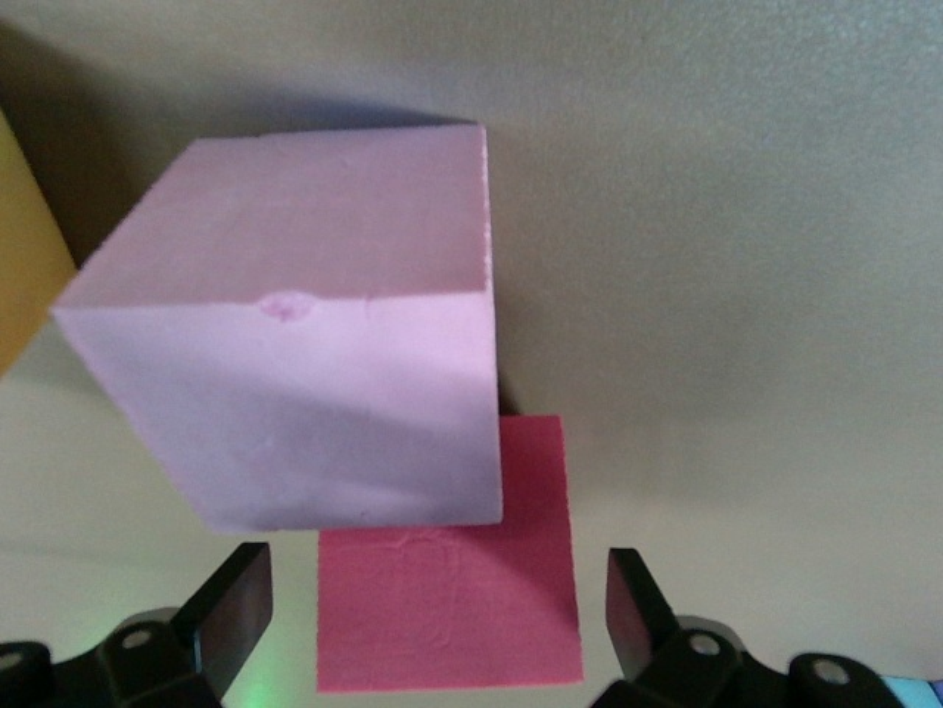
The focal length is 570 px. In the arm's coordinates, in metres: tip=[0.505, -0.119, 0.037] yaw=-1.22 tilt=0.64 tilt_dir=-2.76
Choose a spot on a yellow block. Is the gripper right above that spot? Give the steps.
Yellow block: at (37, 269)
Spot straight below the gripper: (441, 451)
Error right in the picture ≈ -0.086 m
Error up in the picture ≈ 0.088 m
Picture right, in the arm's axes = (cos(yaw), sin(yaw)) = (cos(-1.22), sin(-1.22)) = (0.344, -0.939)
Picture up, in the arm's axes = (-sin(yaw), cos(yaw)) = (0.939, 0.344)
Move = error right · picture right + error up · picture up = -0.086 · (0.344, -0.939) + 0.088 · (0.939, 0.344) = (0.053, 0.111) m
New position = tip + move = (0.505, -0.119) + (0.053, 0.111) = (0.558, -0.008) m
Length of the move = √(0.053² + 0.111²) = 0.123 m
Lined up (within 0.02 m)? 0.123 ≥ 0.02, so no
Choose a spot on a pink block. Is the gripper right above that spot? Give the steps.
Pink block: at (283, 317)
Spot straight below the gripper: (441, 451)
Error right in the picture ≈ -0.015 m
Error up in the picture ≈ 0.108 m
Picture right, in the arm's axes = (cos(yaw), sin(yaw)) = (cos(-1.22), sin(-1.22)) = (0.344, -0.939)
Picture up, in the arm's axes = (-sin(yaw), cos(yaw)) = (0.939, 0.344)
Move = error right · picture right + error up · picture up = -0.015 · (0.344, -0.939) + 0.108 · (0.939, 0.344) = (0.096, 0.051) m
New position = tip + move = (0.505, -0.119) + (0.096, 0.051) = (0.601, -0.068) m
Length of the move = √(0.096² + 0.051²) = 0.109 m
Lined up (within 0.02 m)? 0.109 ≥ 0.02, so no
